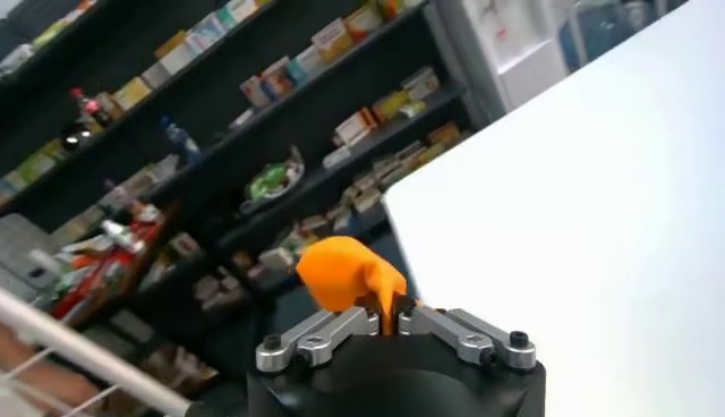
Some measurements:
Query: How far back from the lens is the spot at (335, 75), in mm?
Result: 1741 millimeters
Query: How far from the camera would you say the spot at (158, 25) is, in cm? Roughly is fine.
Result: 155 centimeters
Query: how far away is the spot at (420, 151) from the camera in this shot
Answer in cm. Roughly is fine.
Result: 189 centimeters
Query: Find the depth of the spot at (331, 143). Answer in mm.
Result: 1901 millimeters
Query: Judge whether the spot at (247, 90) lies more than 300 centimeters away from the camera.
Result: nope
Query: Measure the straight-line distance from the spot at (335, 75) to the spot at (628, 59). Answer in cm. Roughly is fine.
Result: 138 centimeters
